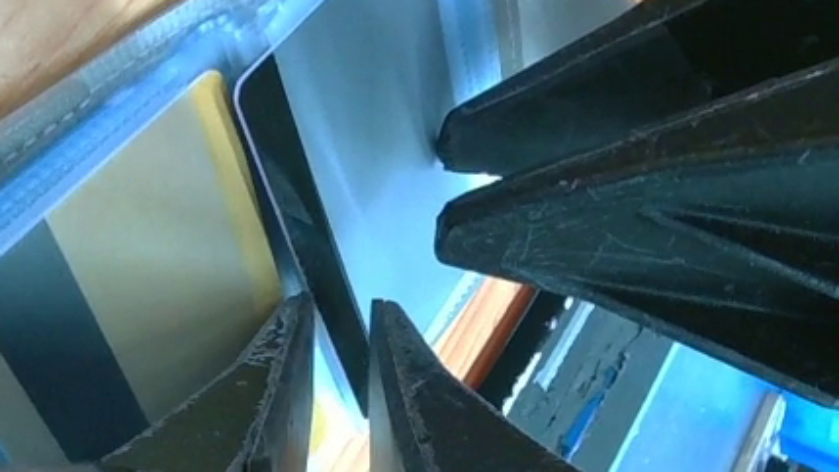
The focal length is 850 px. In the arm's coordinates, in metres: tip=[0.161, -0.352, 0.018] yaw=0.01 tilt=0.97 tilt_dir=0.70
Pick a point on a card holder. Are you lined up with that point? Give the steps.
Card holder: pixel (22, 306)
Where the gripper would land if lowered vertically: (286, 295)
Error right in the image ≈ -0.057 m
Error up in the image ≈ 0.021 m
Image right, in the arm's axes = (cos(yaw), sin(yaw)) = (cos(0.01), sin(0.01)) = (1.000, 0.010)
Image up, in the arm's axes = (-sin(yaw), cos(yaw)) = (-0.010, 1.000)
Move = error right × image right + error up × image up = -0.057 × (1.000, 0.010) + 0.021 × (-0.010, 1.000) = (-0.057, 0.020) m
Goal = tip + move = (0.161, -0.352) + (-0.057, 0.020) = (0.104, -0.332) m
Distance to move = √((-0.057)² + 0.020²) = 0.060 m
Lined up (within 0.02 m)? 0.060 ≥ 0.02, so no
